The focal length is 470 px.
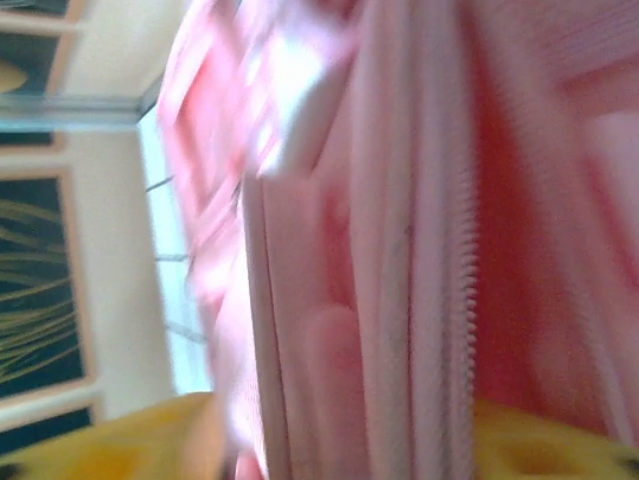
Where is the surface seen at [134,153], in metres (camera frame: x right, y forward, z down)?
(-0.289, 0.723, -0.135)

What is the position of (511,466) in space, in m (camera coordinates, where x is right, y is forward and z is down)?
(0.028, 0.069, 0.033)

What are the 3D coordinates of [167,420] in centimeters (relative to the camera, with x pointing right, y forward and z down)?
(-2.5, 7.7, 3.0)

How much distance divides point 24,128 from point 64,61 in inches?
7.07

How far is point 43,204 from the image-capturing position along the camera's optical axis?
0.660 m

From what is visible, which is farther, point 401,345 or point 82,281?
point 82,281

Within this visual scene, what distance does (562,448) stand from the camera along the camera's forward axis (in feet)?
0.219

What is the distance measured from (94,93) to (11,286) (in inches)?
11.56

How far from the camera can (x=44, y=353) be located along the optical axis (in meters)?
0.660

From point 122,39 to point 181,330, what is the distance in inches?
14.19

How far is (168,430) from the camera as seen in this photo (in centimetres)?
7.3

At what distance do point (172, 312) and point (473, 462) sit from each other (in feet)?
2.073

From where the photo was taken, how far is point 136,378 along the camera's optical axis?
0.725 m

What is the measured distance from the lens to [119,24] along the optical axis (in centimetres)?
42.8

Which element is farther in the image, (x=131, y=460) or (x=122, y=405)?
(x=122, y=405)

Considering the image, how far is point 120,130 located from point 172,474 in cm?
72.7

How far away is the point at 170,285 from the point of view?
0.639 metres

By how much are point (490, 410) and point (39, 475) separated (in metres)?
0.068

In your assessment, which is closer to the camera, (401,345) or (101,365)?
(401,345)

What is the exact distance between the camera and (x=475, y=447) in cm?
6.7

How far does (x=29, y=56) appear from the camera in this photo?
48.7cm
